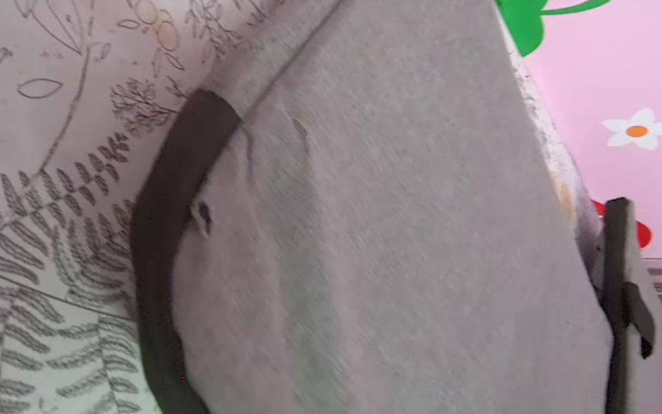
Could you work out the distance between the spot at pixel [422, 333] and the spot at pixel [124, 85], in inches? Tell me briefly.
I'd say 5.8 inches.

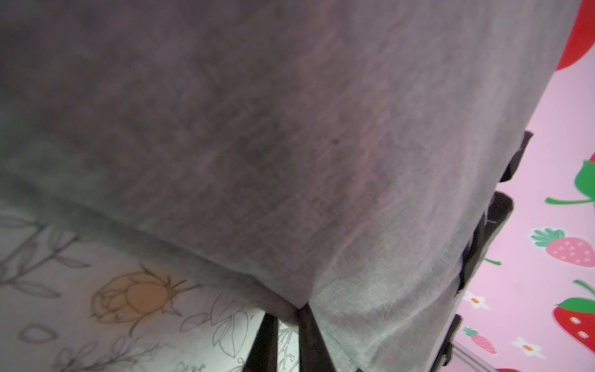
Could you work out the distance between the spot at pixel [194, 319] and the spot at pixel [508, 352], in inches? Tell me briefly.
I'd say 38.1 inches.

